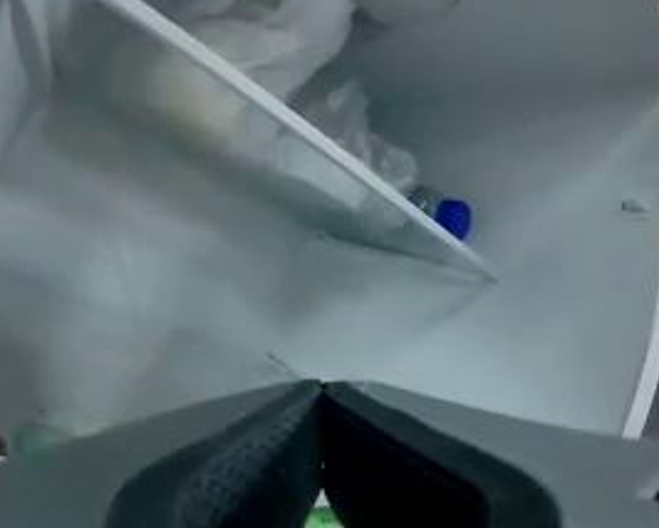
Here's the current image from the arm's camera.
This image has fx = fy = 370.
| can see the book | 0 |
| the white bag located at (261, 1) to point (219, 249) dist | 0.292 metres |
| distance between point (407, 241) and point (652, 219) | 0.232 metres |
